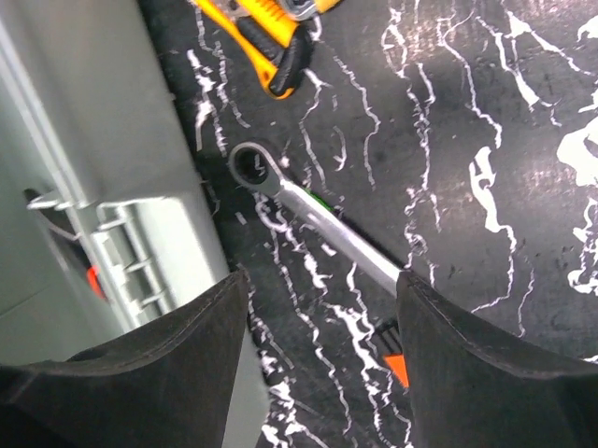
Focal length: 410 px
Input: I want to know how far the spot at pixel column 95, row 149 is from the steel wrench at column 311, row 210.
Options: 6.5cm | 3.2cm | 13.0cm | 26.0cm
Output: 13.0cm
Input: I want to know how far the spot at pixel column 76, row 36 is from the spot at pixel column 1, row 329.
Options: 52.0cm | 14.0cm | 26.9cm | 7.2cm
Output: 26.9cm
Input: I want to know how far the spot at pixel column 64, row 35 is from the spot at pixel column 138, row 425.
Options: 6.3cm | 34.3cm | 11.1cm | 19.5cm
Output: 19.5cm
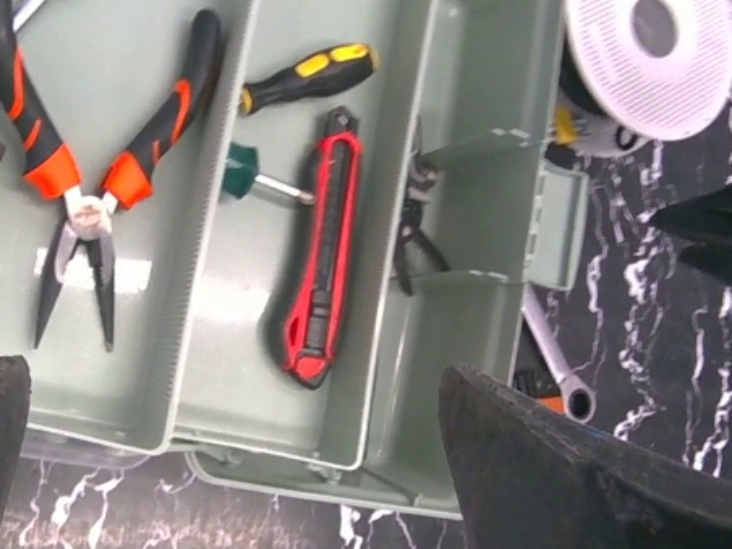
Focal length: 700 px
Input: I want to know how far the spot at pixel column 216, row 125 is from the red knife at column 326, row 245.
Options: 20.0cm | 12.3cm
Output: 12.3cm
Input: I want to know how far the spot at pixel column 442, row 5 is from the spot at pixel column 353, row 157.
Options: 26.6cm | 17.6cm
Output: 26.6cm
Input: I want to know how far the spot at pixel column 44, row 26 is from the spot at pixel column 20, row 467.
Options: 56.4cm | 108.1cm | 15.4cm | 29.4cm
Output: 29.4cm
